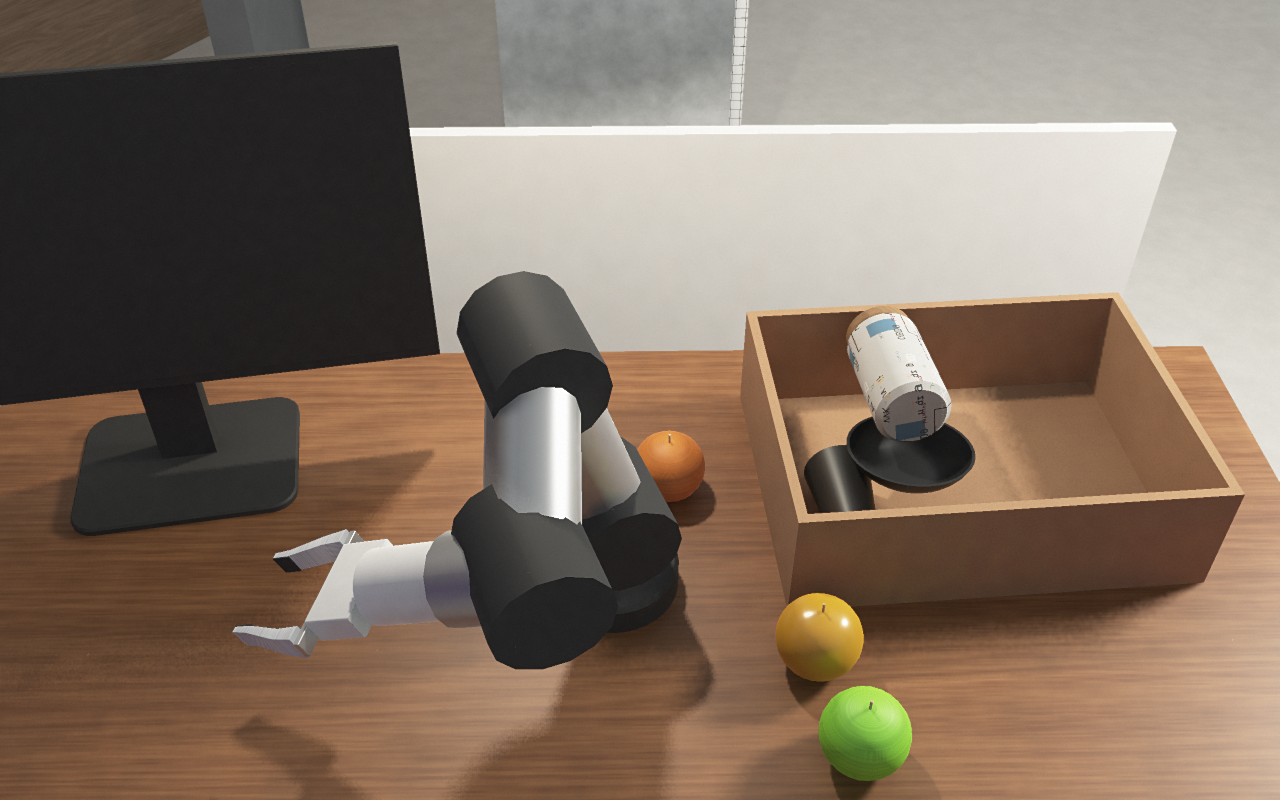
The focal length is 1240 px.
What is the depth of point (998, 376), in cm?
137.3
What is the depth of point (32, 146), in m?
1.027
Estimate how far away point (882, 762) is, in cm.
97.8
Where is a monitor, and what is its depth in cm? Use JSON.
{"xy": [204, 261], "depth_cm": 112.9}
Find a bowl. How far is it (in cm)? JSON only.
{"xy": [911, 459], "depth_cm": 122.4}
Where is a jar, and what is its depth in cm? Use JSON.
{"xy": [897, 375], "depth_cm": 117.8}
